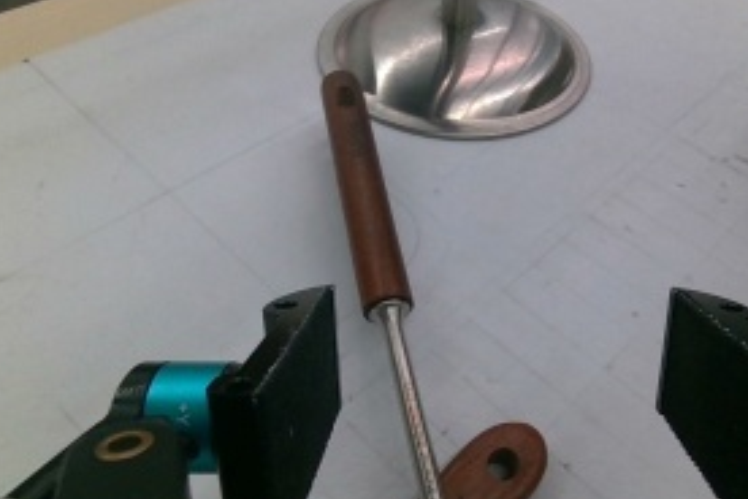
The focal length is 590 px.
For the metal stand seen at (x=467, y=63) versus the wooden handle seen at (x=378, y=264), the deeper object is the metal stand.
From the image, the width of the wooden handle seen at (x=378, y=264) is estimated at 16 mm.
